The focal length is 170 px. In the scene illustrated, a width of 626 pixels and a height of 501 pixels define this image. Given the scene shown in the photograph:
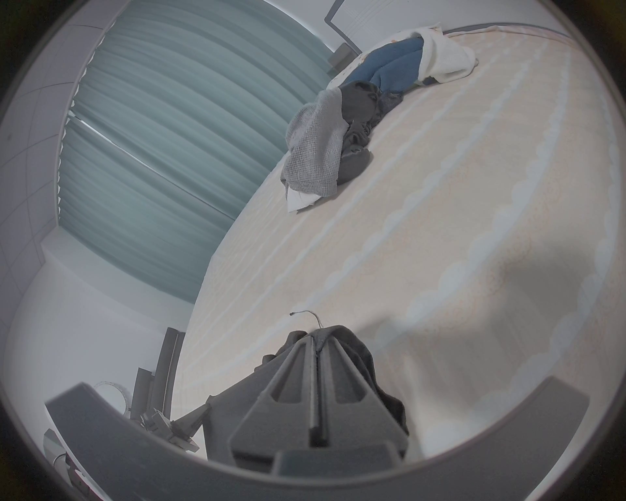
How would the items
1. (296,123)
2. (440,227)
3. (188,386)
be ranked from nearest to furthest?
(440,227) → (296,123) → (188,386)

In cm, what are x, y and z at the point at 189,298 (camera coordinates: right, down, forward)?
(-180.4, 70.4, 210.5)

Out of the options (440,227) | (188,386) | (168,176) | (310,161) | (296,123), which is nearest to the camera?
(440,227)

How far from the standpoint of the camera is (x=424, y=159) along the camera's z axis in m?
0.150

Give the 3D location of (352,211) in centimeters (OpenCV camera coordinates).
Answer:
(5.0, -4.9, 20.4)

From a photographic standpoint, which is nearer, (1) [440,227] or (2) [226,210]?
(1) [440,227]

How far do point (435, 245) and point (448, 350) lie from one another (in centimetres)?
7.3

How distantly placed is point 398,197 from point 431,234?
2.33 inches

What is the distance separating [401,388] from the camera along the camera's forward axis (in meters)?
0.081

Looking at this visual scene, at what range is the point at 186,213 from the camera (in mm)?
1418

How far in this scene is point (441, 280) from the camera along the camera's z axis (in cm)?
9.7

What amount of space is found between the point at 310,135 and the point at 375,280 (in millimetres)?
207

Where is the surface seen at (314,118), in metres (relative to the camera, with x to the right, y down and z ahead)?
(0.003, -0.191, 0.207)

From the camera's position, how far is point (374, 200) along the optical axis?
0.602ft

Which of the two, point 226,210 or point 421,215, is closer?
point 421,215

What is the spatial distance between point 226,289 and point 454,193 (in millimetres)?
558

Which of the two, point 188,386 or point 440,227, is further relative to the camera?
point 188,386

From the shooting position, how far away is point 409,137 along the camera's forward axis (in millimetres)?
184

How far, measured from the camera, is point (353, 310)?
0.457ft

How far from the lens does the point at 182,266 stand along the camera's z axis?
1.773 metres

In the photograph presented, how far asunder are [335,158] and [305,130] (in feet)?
0.198

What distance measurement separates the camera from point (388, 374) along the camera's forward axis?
0.092 meters
